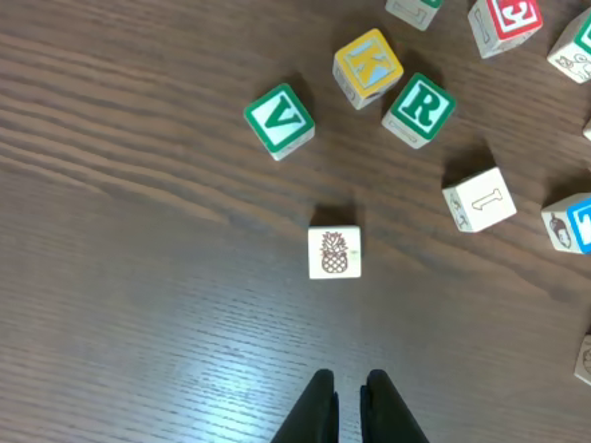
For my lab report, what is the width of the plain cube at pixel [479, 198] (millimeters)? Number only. 34
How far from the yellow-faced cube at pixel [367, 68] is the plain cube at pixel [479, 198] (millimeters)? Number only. 99
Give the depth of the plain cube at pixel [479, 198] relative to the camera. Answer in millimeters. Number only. 257
